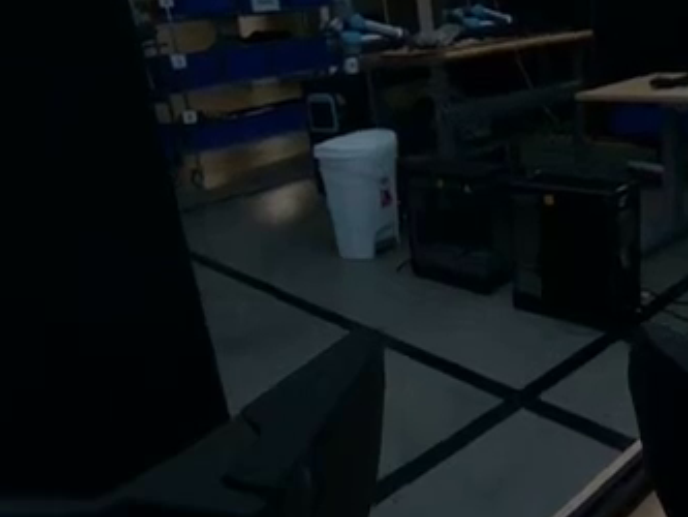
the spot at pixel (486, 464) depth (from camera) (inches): 72.2
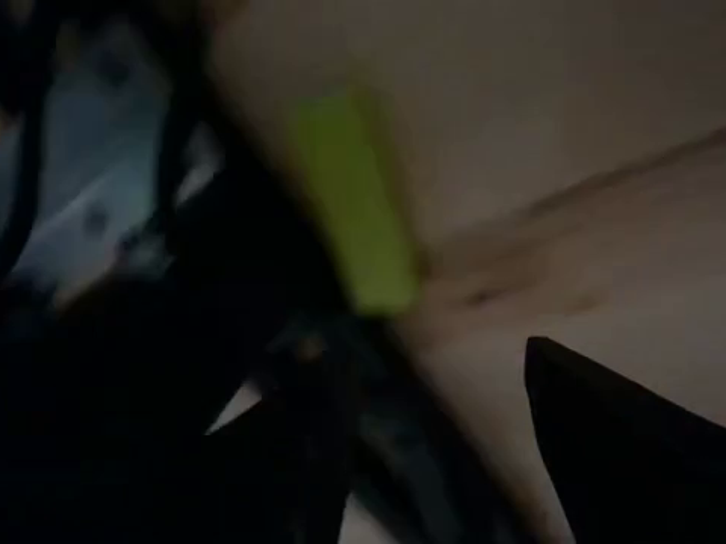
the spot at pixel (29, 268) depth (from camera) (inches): 8.3
